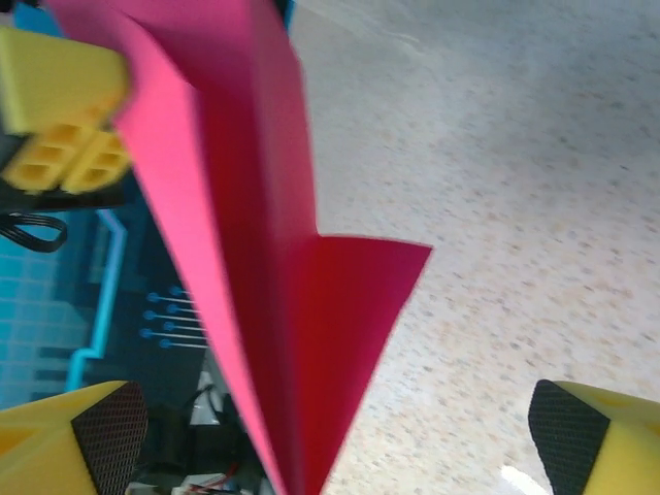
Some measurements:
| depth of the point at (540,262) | 21.3 cm |
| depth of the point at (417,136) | 33.1 cm |
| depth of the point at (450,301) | 26.6 cm |
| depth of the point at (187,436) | 51.7 cm |
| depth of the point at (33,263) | 68.8 cm |
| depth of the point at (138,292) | 77.4 cm |
